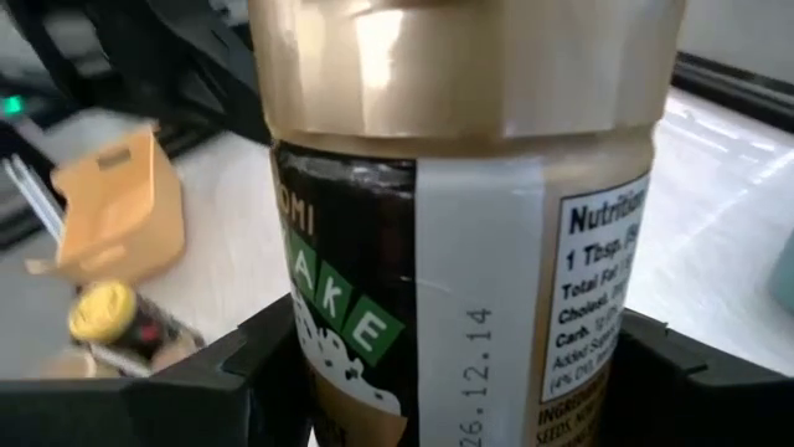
Is the target, the lid at <103, 311>, left or right of where the fingers are?

Left

quick one: wrist camera frame, up or down for the fingers to point at the lid at <103, 311>

Down

Operator here: in the gripper camera, should I jog up or down to aim at the tan-lidded jar at <464, 112>?

Up

how far in front of the tool tip is the lid at <103, 311>, along the approach

~0.174 m

